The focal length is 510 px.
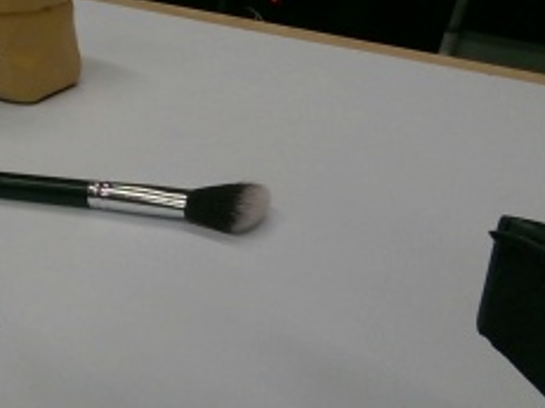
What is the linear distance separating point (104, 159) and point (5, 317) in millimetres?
115

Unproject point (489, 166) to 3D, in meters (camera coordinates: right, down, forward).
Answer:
(0.114, -0.020, 0.296)

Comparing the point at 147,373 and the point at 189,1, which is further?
the point at 189,1

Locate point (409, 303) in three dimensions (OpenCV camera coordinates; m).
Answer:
(0.050, 0.037, 0.202)

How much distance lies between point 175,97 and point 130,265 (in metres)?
0.167

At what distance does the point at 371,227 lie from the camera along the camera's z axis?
23.9 cm

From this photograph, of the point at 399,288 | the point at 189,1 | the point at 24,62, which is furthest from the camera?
the point at 189,1

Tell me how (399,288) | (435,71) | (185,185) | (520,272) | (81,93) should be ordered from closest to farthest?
(520,272) → (399,288) → (185,185) → (81,93) → (435,71)

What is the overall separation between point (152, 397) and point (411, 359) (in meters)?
0.087

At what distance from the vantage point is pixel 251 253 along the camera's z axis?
21.5 centimetres

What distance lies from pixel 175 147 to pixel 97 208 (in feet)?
0.227

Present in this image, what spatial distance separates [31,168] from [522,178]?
255 mm

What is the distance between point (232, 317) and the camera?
0.185m

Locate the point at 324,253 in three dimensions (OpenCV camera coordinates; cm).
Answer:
(2.1, 2.1, 22.0)

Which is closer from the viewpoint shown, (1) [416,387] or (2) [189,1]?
(1) [416,387]

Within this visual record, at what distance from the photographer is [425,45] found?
1684 millimetres

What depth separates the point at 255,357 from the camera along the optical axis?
0.563 ft

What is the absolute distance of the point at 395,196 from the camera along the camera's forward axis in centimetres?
26.2

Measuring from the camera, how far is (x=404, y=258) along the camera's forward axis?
224 mm

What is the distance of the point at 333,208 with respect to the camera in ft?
0.815

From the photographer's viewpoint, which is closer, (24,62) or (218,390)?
(218,390)

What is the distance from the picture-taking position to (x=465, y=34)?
5.290 feet
